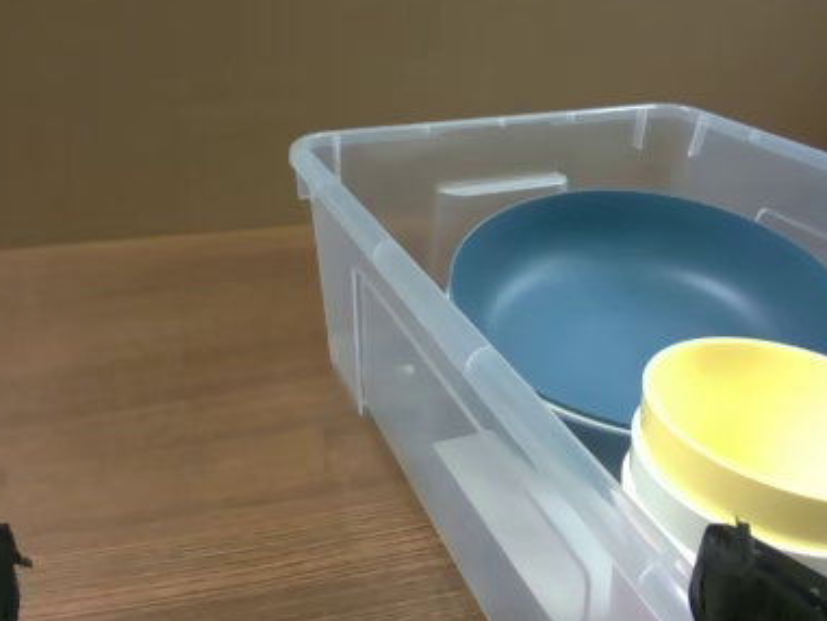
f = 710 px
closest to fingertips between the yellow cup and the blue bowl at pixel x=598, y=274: The yellow cup.
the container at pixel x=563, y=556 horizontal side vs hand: Right.
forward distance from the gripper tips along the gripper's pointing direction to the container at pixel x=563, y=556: 66 mm.
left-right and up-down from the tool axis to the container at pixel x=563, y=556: 54 mm right, 67 mm down.
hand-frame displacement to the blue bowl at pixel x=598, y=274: 143 mm right, 95 mm down, 318 mm forward.
